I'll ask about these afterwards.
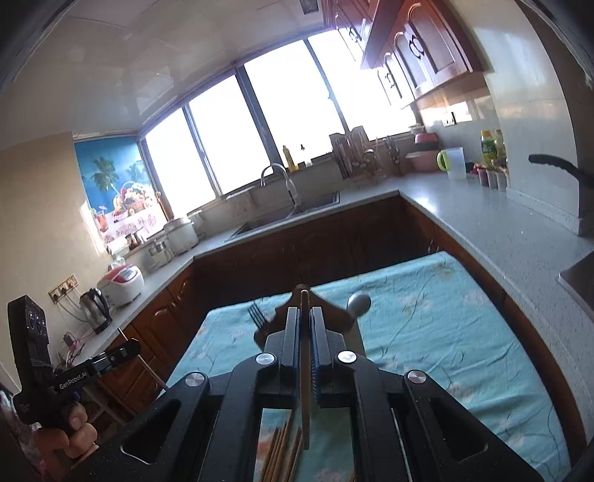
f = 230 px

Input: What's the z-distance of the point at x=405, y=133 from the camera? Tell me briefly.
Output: Maybe 1.52 m.
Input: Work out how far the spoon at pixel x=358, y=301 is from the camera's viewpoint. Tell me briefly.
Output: Depth: 0.28 m.
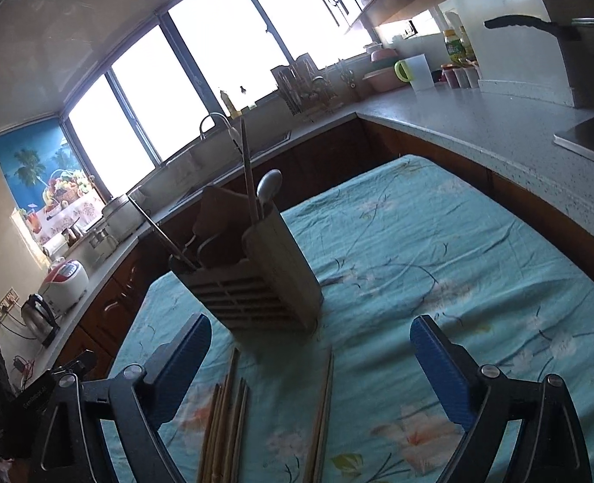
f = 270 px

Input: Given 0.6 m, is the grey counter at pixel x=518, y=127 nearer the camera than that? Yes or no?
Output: Yes
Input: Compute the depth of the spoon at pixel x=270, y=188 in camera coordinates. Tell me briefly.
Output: Roughly 0.26 m from the viewpoint.
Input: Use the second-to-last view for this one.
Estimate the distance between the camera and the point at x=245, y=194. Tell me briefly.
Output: About 1.83 m.
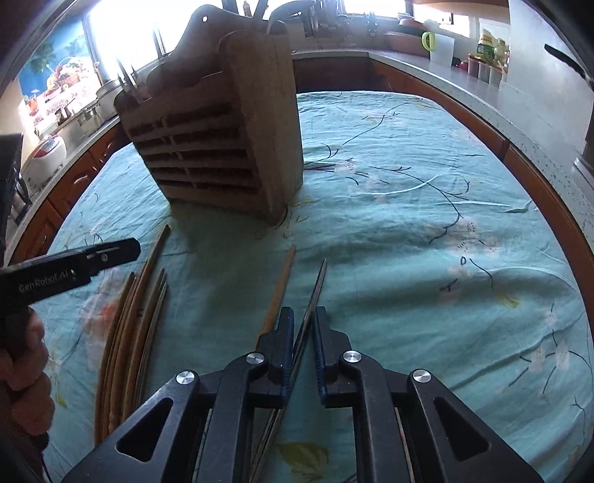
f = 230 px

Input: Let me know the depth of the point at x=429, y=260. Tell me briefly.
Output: Depth: 0.14 m.
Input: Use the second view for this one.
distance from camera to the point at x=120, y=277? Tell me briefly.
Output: That's 1.19 m.
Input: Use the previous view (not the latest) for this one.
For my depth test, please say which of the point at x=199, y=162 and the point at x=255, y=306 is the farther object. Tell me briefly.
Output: the point at x=199, y=162
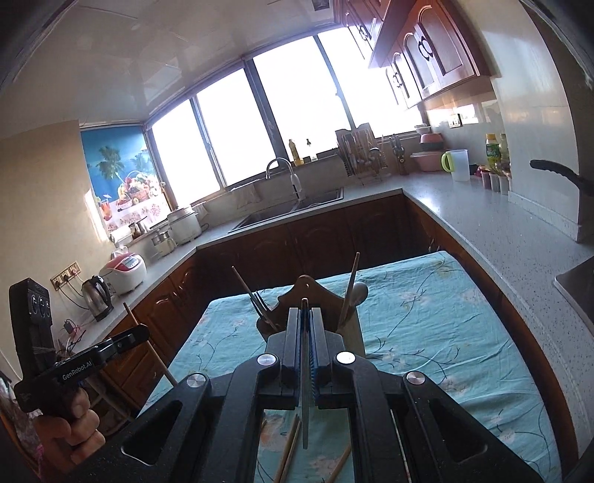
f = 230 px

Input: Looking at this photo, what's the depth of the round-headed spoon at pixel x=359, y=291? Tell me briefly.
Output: Looks like 0.30 m.
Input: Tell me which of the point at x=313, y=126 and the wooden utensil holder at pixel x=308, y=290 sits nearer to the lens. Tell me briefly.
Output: It's the wooden utensil holder at pixel x=308, y=290.
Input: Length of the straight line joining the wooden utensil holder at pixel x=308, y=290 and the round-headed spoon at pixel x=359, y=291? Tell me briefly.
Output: Just about 0.08 m.
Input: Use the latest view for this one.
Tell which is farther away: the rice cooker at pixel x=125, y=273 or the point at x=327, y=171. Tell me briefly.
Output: I'd go with the point at x=327, y=171.
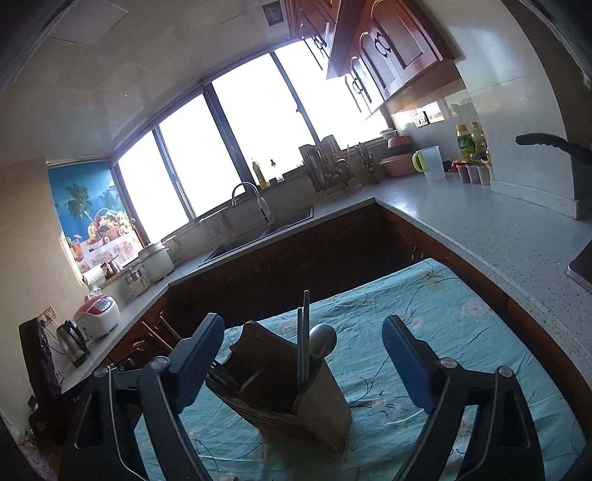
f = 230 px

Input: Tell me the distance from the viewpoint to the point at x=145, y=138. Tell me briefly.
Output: About 1.69 m from the camera.
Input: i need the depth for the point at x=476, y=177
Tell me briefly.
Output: Approximately 0.64 m.
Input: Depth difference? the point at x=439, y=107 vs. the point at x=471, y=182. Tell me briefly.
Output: That's about 0.19 m.
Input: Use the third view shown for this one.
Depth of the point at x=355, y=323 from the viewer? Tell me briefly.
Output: The depth is 0.12 m.
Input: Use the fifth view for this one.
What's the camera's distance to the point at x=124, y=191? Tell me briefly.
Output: The camera is 1.84 m from the point at x=124, y=191.
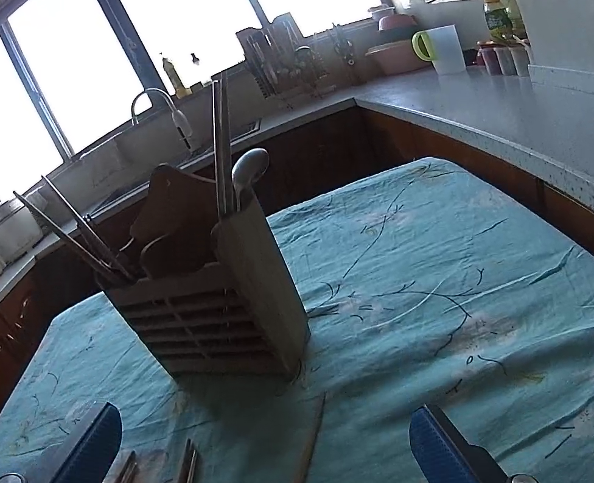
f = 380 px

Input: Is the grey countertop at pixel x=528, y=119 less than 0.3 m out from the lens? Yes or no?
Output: No
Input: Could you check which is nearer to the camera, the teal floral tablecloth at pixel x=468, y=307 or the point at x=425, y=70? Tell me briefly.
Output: Closer: the teal floral tablecloth at pixel x=468, y=307
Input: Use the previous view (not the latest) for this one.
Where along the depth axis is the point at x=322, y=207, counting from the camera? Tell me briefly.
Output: 1.38 m.
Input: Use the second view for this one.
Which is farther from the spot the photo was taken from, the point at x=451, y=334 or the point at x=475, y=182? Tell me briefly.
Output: The point at x=475, y=182 is more distant.
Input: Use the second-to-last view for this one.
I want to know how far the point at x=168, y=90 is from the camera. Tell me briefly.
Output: Its depth is about 1.39 m.
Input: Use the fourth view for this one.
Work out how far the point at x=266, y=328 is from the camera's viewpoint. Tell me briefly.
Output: 0.35 m.
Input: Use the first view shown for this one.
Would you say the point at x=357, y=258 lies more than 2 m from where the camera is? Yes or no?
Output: No
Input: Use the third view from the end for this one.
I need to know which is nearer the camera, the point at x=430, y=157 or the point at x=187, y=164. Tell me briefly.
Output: I'd say the point at x=430, y=157.
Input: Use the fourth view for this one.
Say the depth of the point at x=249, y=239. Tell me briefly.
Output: About 1.44 m.
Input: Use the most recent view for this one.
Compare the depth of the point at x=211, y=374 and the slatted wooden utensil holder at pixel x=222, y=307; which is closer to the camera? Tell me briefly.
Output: The slatted wooden utensil holder at pixel x=222, y=307.
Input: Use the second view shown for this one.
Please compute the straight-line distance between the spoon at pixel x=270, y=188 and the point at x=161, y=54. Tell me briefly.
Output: It comes to 2.14 m.
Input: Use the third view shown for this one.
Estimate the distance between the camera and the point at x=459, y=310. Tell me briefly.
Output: That's 0.11 m.
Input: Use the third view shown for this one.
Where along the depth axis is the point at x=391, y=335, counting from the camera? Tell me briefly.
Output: Estimated at 0.11 m.
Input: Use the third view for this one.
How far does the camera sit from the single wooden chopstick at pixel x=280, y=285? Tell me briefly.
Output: The depth is 0.14 m.
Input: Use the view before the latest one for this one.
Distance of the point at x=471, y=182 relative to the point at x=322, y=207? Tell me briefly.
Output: About 0.88 m.
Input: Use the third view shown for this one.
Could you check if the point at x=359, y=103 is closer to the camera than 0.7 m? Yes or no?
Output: Yes
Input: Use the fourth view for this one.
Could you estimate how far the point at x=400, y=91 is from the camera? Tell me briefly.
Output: About 1.14 m.
